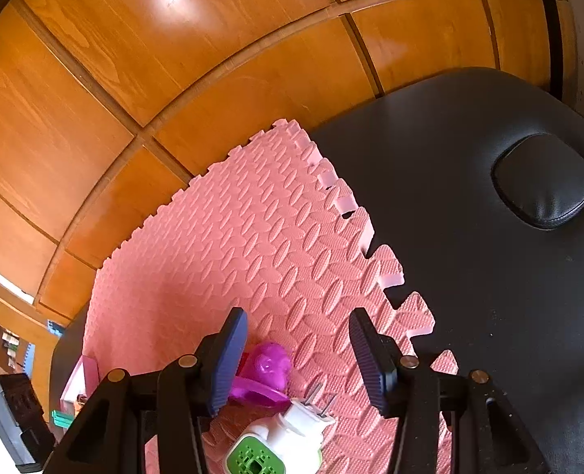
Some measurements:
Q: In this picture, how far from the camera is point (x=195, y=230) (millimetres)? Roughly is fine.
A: 329 mm
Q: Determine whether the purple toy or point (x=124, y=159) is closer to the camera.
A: the purple toy
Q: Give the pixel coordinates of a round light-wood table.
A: I can't answer that: there isn't a round light-wood table in the photo.
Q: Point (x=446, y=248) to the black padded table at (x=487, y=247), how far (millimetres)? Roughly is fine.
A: 42 mm
